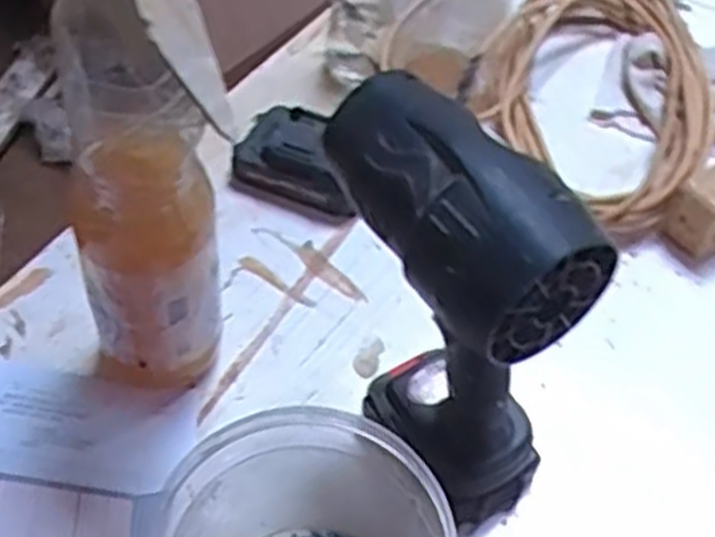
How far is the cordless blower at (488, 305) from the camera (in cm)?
52.7
